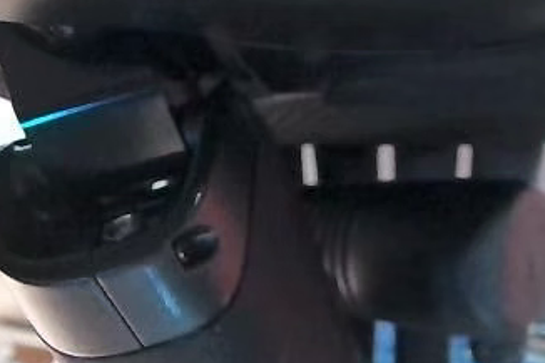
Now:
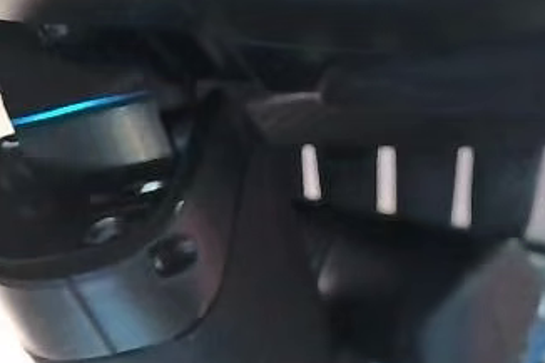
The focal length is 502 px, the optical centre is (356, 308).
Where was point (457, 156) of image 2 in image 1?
on the gripper
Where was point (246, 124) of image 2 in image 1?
on the gripper
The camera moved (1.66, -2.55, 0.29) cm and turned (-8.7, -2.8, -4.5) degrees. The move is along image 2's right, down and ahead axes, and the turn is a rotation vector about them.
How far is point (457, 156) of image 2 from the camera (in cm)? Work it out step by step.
Match in image 1: it moves with the camera, so can't triangulate
Depth ≈ 10.5 cm
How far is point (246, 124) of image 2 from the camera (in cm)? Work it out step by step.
Match in image 1: it moves with the camera, so can't triangulate
Depth ≈ 6.0 cm
